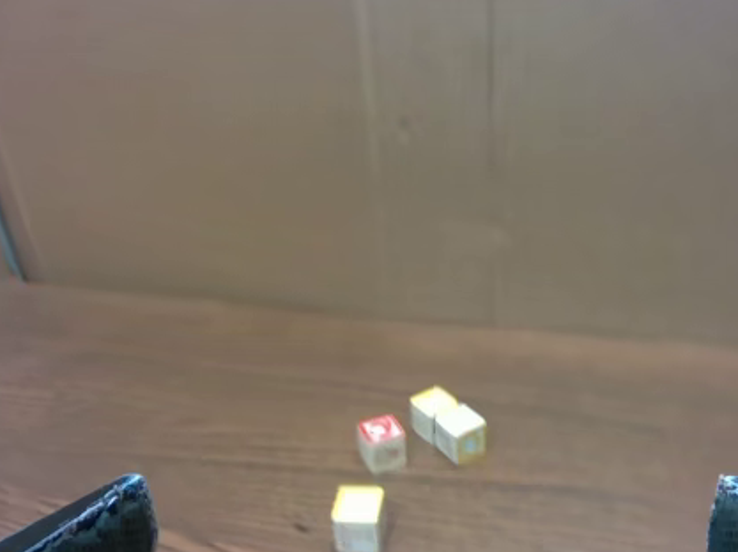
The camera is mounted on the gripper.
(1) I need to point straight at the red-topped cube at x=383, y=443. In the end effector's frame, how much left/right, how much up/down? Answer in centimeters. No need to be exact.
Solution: left 4 centimeters; down 22 centimeters
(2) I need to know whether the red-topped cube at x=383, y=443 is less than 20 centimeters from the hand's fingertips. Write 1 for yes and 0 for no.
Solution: 0
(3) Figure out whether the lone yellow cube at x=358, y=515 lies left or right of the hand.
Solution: left
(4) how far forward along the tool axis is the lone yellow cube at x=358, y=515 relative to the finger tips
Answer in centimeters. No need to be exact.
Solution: 20 centimeters
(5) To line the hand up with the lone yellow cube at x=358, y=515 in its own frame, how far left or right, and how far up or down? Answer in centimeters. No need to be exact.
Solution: left 5 centimeters; down 21 centimeters
